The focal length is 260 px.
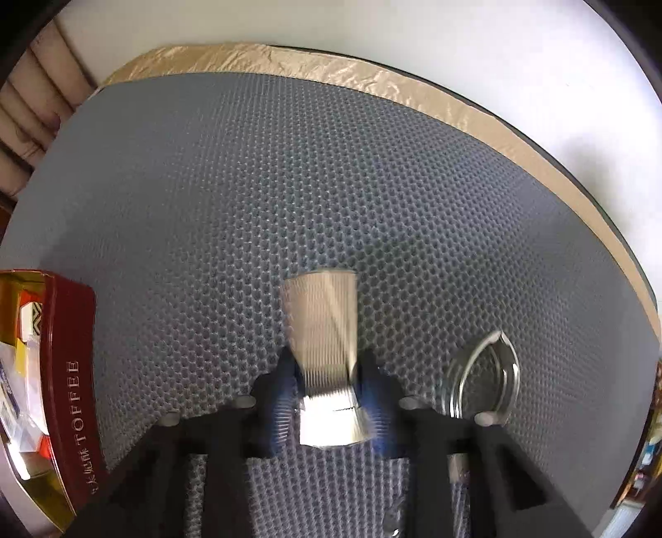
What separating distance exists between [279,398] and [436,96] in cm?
30.4

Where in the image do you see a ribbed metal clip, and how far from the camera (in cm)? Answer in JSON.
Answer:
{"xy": [327, 356], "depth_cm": 10.7}

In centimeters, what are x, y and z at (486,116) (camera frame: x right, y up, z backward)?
(17.6, 18.3, -19.2)

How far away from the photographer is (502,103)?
0.171 metres

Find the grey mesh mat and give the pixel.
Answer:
[290, 186]

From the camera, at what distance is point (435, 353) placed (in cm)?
15.2

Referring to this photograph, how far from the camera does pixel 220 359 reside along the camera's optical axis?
146 millimetres

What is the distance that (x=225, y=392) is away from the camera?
0.142 m

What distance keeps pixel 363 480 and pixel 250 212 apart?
0.659 feet

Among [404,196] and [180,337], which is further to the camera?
[404,196]

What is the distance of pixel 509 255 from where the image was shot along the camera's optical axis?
6.58 inches

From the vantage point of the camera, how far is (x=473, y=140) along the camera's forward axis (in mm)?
193

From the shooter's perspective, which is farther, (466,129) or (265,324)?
(466,129)

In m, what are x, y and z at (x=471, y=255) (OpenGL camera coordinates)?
(0.108, 0.021, -0.166)

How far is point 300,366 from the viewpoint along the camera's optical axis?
0.107 m

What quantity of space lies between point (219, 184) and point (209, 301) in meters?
0.090

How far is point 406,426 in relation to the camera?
0.228 ft

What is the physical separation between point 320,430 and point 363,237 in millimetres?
119

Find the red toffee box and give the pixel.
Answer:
(70, 373)

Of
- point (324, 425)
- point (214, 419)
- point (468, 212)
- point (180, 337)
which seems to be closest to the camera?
point (214, 419)
